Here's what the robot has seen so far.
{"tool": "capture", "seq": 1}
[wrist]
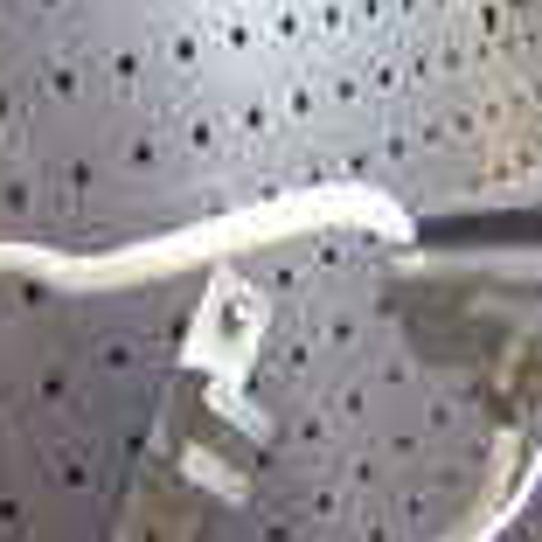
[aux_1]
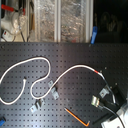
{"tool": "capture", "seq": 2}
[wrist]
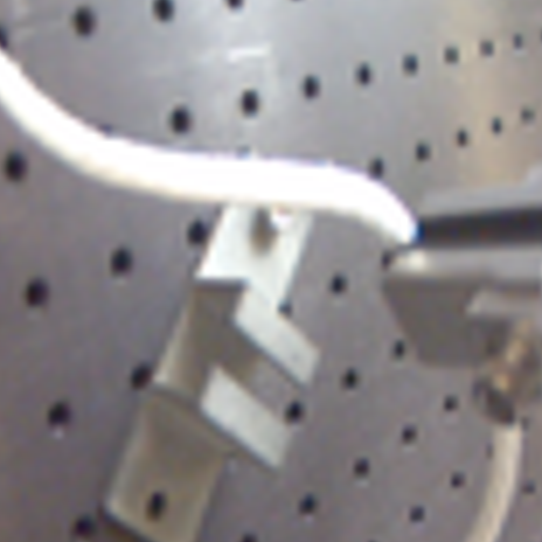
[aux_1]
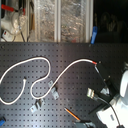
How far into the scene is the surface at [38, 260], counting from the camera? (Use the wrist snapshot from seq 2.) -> 17.7 cm
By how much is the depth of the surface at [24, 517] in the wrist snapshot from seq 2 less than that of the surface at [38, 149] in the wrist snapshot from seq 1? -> 5.7 cm
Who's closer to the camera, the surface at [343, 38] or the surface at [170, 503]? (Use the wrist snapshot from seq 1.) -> the surface at [170, 503]
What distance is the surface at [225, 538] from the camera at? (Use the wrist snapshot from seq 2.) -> 21.4 cm
